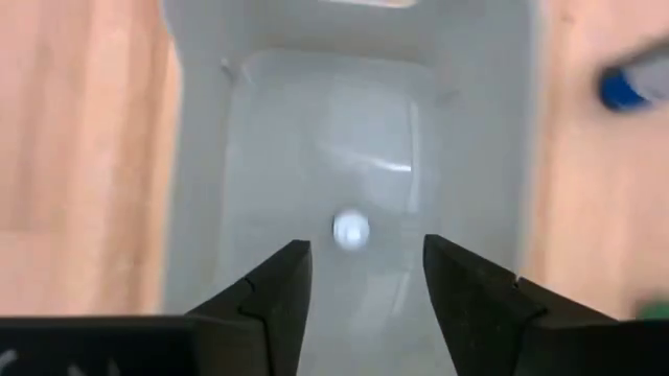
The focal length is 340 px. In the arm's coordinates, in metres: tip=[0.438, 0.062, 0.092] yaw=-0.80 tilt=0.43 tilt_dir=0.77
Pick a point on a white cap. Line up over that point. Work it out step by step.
White cap: at (351, 224)
Spot straight below the gripper: (360, 237)
Offset right in the picture ~ -0.004 m
Offset up in the picture ~ 0.006 m
Picture right, in the arm's axes = (cos(yaw), sin(yaw)) = (cos(-0.80), sin(-0.80)) = (0.697, -0.717)
Picture up, in the arm's axes = (-sin(yaw), cos(yaw)) = (0.717, 0.697)
Move = offset right * picture right + offset up * picture up = -0.004 * (0.697, -0.717) + 0.006 * (0.717, 0.697) = (0.002, 0.007) m
Goal = tip + move = (0.438, 0.062) + (0.002, 0.007) = (0.440, 0.069) m
Length of the move = sqrt(0.002**2 + 0.007**2) = 0.007 m
Lined up to begin with (within 0.02 m)? 0.007 < 0.02, so yes
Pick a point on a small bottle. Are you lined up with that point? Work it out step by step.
Small bottle: at (635, 81)
Spot straight below the gripper: (360, 237)
Offset right in the picture ~ 0.147 m
Offset up in the picture ~ 0.079 m
Picture right, in the arm's axes = (cos(yaw), sin(yaw)) = (cos(-0.80), sin(-0.80)) = (0.697, -0.717)
Picture up, in the arm's axes = (-sin(yaw), cos(yaw)) = (0.717, 0.697)
Move = offset right * picture right + offset up * picture up = 0.147 * (0.697, -0.717) + 0.079 * (0.717, 0.697) = (0.159, -0.050) m
Goal = tip + move = (0.438, 0.062) + (0.159, -0.050) = (0.597, 0.012) m
Length of the move = sqrt(0.159**2 + (-0.050)**2) = 0.167 m
Lined up (within 0.02 m)? 0.167 >= 0.02, so no
